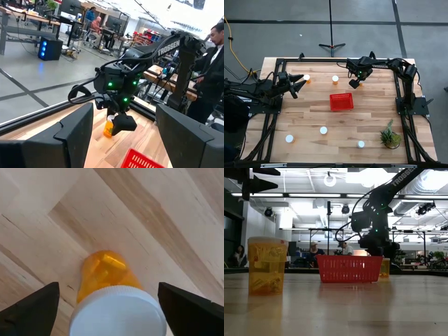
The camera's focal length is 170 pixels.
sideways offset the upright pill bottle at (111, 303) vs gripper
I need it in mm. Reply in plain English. It comes to 4 millimeters left.
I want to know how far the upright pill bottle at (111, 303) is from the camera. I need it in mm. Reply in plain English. Depth: 68 millimeters.
